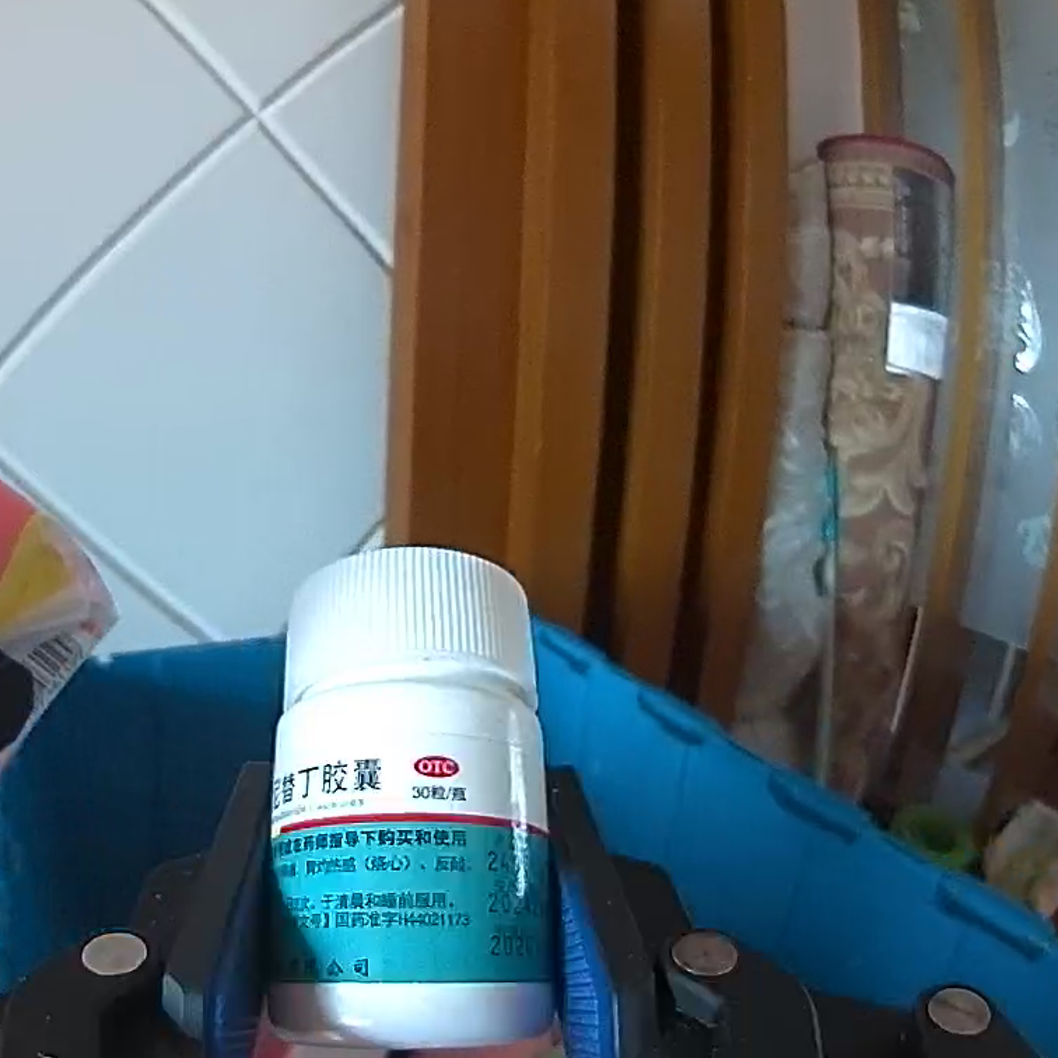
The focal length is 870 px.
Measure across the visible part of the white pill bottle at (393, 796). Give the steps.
Physical span ≈ 3.5 cm
Edges: (272, 795), (545, 799)
Span in the image = √((545 − 272)² + (799 − 795)²) = 273 px
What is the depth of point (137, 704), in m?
0.574
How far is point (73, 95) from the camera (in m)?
0.695
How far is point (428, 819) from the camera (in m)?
0.098
